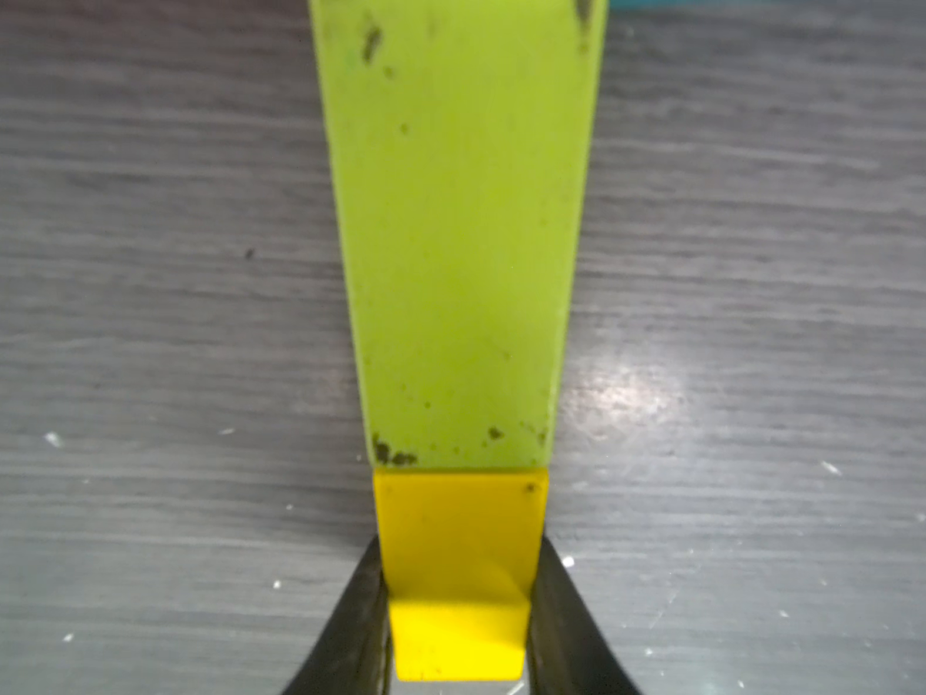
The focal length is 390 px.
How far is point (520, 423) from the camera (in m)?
0.06
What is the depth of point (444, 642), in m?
0.09
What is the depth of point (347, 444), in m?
0.08
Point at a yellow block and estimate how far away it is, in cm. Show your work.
Position in the image: (459, 521)
Edges: (385, 574), (535, 574)
Span in pixels = 535 − 385 = 150 px
Real span ≈ 2.9 cm
Distance from the camera = focal length × real span ÷ span in pixels = 390 × 2.9 ÷ 150 = 7.5 cm
